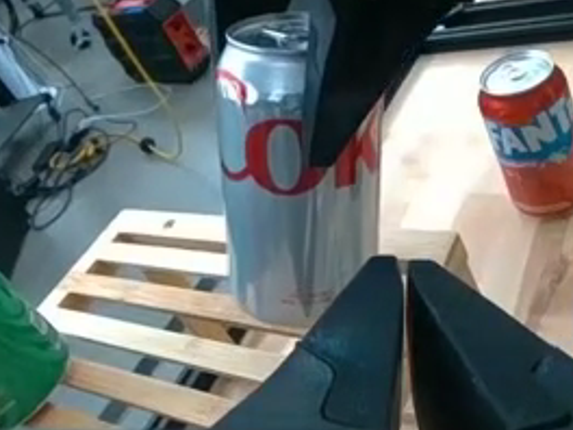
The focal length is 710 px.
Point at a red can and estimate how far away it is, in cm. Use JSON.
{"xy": [521, 100], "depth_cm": 49.1}
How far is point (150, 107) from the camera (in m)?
3.13
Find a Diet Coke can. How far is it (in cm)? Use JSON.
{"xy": [300, 209], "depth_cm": 26.0}
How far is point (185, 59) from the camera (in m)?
3.07
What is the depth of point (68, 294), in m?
0.43
